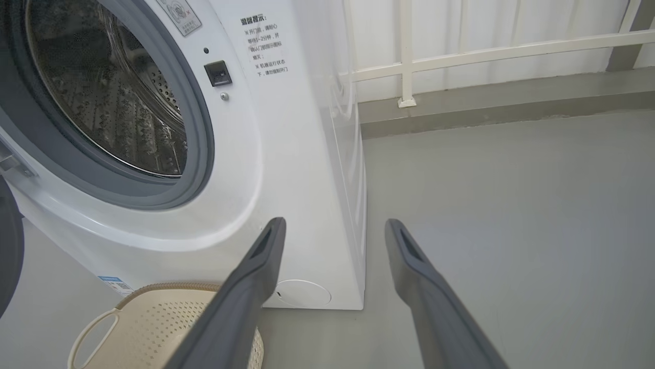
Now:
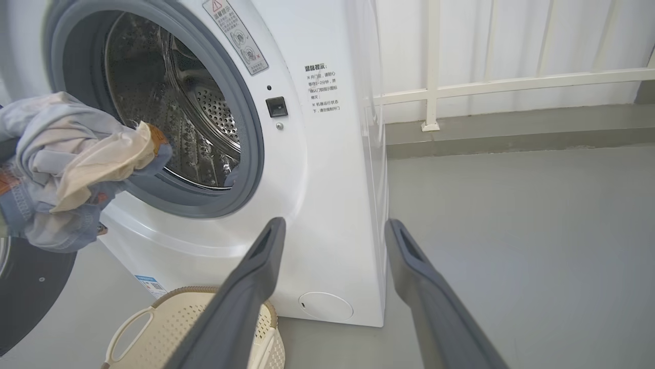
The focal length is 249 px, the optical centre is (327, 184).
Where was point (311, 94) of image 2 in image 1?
[252, 53]
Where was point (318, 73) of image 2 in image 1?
[257, 27]
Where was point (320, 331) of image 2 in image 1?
[299, 318]
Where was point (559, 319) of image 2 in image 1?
[538, 288]
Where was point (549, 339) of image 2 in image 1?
[529, 308]
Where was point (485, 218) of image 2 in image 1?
[463, 191]
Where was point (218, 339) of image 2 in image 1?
on the gripper
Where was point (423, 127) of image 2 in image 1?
[400, 103]
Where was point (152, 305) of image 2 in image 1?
[116, 307]
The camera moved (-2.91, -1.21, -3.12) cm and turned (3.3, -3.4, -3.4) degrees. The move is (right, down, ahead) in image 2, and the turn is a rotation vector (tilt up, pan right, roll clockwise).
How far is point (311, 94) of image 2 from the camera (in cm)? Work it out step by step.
Same point in image 1: (252, 53)
Lens distortion: small
Without the rotation = (252, 53) rotated by (-3.3, 3.4, 3.4) degrees = (277, 69)
Shift in x = 277 - 311 = -34 px
Pixels from centre = 277 - 327 = -50 px
Depth = (focal length × move right - pixels from centre × move ahead) / shift = (249 × (-2.91) - (-50) × (-3.12)) / (-34) = (-724.59 - 156) / (-34) = -880.59 / (-34) = 25.9 cm
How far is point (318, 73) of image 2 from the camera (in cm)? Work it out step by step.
Same point in image 1: (257, 27)
Lens distortion: small
Without the rotation = (257, 27) rotated by (-3.3, 3.4, 3.4) degrees = (283, 45)
Shift in x = 283 - 318 = -35 px
Pixels from centre = 283 - 327 = -44 px
Depth = (focal length × move right - pixels from centre × move ahead) / shift = (249 × (-2.91) - (-44) × (-3.12)) / (-35) = (-724.59 - 137.28) / (-35) = -861.87 / (-35) = 24.6 cm
